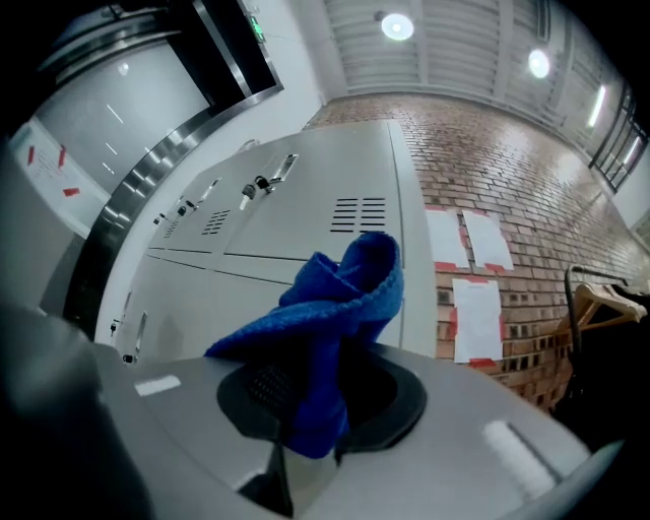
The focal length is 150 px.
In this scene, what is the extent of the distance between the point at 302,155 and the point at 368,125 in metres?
0.211

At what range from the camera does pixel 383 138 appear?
0.908 feet

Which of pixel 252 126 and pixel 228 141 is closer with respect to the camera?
pixel 228 141

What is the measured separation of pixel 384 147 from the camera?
0.843 feet

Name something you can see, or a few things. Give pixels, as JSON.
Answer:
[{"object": "cloth", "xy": [339, 295]}]

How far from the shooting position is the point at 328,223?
0.642ft

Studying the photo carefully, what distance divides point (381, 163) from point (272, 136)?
4.969 ft

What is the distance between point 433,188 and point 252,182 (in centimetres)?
89.6

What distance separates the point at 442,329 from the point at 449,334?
0.106 ft

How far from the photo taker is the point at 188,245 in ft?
0.928

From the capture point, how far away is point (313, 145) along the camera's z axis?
333 mm

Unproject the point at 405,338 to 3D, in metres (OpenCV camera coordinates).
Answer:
(0.068, 0.068, 0.115)

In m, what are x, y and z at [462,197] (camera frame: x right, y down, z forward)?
(0.744, -0.339, 0.639)

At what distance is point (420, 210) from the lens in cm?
16.9

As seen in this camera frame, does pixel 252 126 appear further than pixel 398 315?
Yes

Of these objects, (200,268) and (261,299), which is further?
(200,268)

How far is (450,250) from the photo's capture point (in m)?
0.541

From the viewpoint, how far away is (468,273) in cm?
47.8
